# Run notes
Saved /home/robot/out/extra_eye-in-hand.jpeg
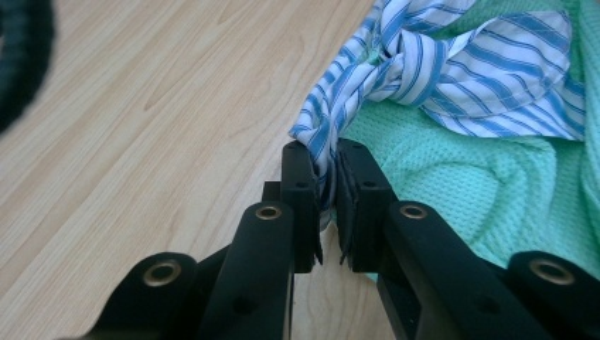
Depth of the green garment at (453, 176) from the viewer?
About 108 millimeters.
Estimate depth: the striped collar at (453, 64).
The camera is 116 millimeters from the striped collar at (453, 64).
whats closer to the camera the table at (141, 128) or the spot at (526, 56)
Closer: the spot at (526, 56)
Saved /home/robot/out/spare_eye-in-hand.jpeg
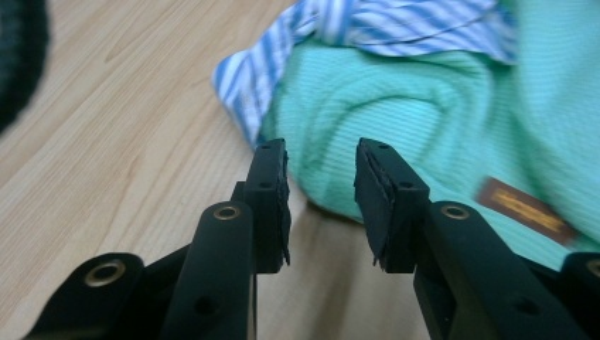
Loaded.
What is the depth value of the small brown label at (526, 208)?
Estimated at 103 millimeters.
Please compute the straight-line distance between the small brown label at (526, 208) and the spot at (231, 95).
Looks like 112 millimeters.
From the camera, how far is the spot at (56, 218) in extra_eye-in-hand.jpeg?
157 millimeters or so.
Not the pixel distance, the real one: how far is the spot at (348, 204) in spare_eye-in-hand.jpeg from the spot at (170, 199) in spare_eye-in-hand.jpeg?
About 76 millimeters apart.
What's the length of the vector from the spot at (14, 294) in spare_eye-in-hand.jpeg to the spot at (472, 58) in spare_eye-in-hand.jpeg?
I'd say 207 millimeters.
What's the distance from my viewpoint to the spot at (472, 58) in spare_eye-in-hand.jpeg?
I'd say 120 millimeters.
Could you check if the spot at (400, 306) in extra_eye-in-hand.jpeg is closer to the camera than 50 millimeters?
no
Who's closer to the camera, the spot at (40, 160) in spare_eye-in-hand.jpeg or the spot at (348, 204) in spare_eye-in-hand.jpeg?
The spot at (348, 204) in spare_eye-in-hand.jpeg, by the look of it.
